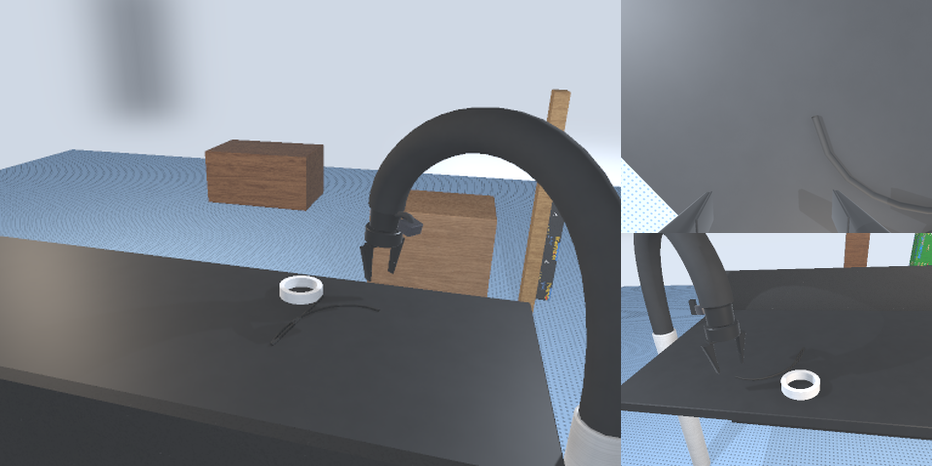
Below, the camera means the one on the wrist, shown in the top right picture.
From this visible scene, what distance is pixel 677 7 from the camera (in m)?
0.177

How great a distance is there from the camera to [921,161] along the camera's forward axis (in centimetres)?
20.3

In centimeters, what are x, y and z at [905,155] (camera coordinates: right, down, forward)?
(10.2, 3.1, 20.2)

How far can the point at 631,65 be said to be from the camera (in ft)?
0.605

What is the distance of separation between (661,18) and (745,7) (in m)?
0.059

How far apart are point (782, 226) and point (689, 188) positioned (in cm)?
8.2

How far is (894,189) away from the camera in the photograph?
0.682 feet

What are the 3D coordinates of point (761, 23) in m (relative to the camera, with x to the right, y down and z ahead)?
(-0.011, -0.065, 0.180)

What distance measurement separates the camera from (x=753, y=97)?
191 millimetres

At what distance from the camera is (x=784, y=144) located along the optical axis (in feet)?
0.652

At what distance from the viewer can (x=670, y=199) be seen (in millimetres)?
207

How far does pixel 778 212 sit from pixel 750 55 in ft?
0.418

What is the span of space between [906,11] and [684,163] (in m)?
0.198

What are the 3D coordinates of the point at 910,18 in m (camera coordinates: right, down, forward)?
(0.095, -0.069, 0.180)

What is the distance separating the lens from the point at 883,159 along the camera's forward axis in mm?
203

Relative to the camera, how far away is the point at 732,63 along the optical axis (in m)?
0.185
